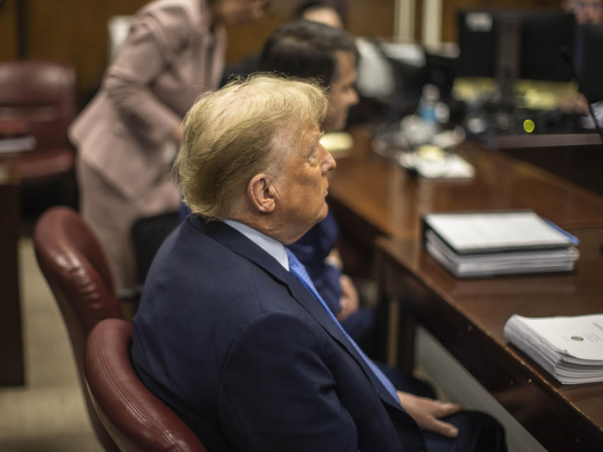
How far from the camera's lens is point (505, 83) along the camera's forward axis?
12.2 feet

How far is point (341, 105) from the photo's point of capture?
2.06 metres

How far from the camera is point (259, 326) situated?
1.07 m

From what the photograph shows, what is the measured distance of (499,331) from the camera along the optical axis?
1479 mm

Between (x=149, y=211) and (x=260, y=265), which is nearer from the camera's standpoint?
(x=260, y=265)

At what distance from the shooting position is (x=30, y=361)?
2.98 metres

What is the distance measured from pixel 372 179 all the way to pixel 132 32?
1.03m

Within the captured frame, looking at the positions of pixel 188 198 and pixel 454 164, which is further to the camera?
pixel 454 164

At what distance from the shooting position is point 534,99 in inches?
179

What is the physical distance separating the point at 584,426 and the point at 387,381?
0.41 m

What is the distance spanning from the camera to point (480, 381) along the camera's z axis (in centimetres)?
154

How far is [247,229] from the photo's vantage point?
1.27 m

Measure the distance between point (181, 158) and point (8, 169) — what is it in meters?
1.56

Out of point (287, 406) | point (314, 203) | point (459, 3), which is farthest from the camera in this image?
point (459, 3)

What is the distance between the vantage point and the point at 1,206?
253 cm

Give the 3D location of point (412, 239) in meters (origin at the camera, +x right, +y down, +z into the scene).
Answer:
(0.31, 0.04, 2.10)

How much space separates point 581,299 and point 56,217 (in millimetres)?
1185

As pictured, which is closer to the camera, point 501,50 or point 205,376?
point 205,376

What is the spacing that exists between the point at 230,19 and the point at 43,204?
107 inches

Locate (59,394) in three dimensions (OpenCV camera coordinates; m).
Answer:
(-0.89, 0.62, 2.73)

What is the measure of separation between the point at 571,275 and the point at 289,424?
946 millimetres

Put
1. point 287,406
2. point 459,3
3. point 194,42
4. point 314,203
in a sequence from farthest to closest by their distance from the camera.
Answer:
point 459,3, point 194,42, point 314,203, point 287,406

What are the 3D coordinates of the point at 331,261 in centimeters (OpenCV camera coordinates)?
(10, 11, 236)
